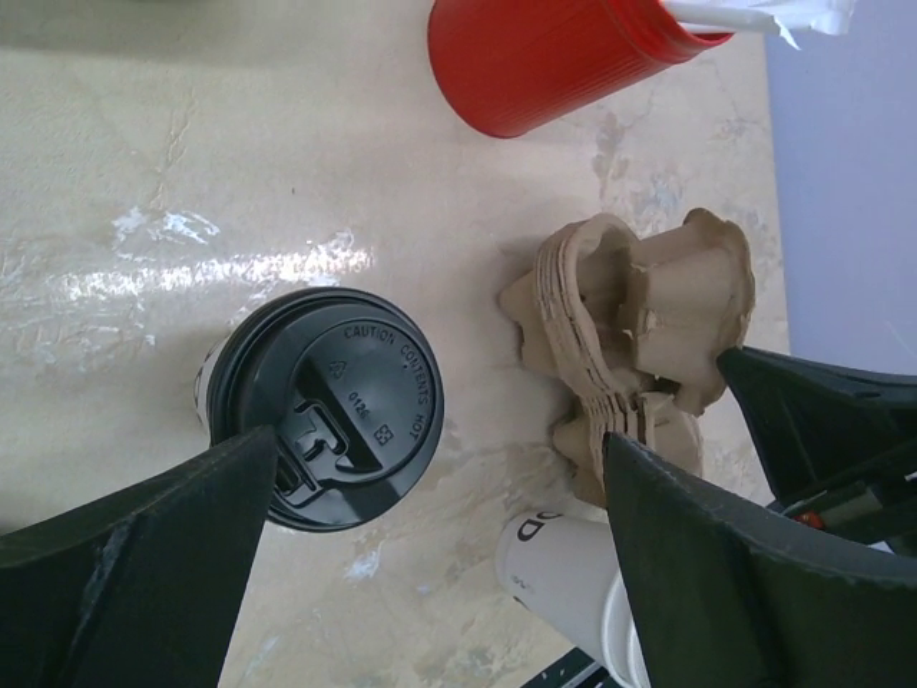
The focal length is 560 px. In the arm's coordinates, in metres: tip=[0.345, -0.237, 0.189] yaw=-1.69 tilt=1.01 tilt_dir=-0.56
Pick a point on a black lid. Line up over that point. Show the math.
Black lid: pixel (330, 366)
Going straight down, the gripper lands at: (345, 421)
Error right in the picture ≈ -0.006 m
Error up in the picture ≈ 0.020 m
Picture right, in the arm's axes = (cos(yaw), sin(yaw)) = (cos(-1.69), sin(-1.69)) = (-0.119, -0.993)
Picture up, in the arm's axes = (-sin(yaw), cos(yaw)) = (0.993, -0.119)
Move = error right · picture right + error up · picture up = -0.006 · (-0.119, -0.993) + 0.020 · (0.993, -0.119) = (0.021, 0.004) m
New position = tip + move = (0.345, -0.237) + (0.021, 0.004) = (0.366, -0.233) m
Distance to move = √(0.021² + 0.004²) = 0.021 m
Lined up already (within 0.02 m)? 0.021 ≥ 0.02, so no
